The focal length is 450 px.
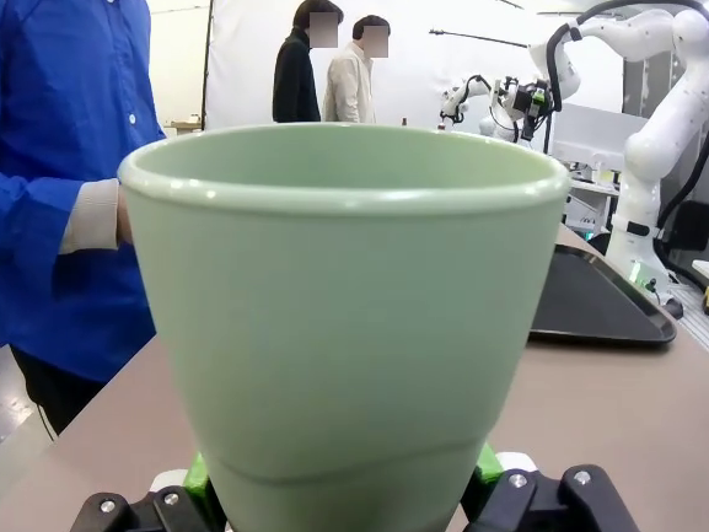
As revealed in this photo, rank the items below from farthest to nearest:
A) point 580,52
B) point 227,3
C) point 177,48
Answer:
point 177,48
point 580,52
point 227,3

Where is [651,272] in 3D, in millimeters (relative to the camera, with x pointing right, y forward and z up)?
(704, 891, -11)

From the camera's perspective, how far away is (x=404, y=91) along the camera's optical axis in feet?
9.65

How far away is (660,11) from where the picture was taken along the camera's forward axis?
0.76 metres

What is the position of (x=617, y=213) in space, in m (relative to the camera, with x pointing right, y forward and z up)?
(0.623, 0.924, 0.127)

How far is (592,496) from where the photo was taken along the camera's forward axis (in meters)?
0.08

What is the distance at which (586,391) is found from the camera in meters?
0.34

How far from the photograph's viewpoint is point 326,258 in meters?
0.05

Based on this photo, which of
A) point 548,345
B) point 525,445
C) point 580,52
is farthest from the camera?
point 580,52

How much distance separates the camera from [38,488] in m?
0.19

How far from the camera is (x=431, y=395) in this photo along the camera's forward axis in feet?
0.21

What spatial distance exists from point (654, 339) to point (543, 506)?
1.358 ft

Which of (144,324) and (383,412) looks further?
(144,324)

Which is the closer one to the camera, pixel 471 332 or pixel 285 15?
pixel 471 332

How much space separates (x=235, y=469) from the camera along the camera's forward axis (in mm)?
76

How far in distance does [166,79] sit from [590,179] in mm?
4782

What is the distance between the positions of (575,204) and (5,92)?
278.1 centimetres

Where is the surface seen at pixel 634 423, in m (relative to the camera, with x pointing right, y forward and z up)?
(0.226, 0.292, -0.125)

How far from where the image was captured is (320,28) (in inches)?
85.37

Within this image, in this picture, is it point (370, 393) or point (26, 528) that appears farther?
point (26, 528)

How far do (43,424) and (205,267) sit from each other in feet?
5.49

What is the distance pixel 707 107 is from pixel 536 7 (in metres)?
3.60

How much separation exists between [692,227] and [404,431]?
3.36 metres
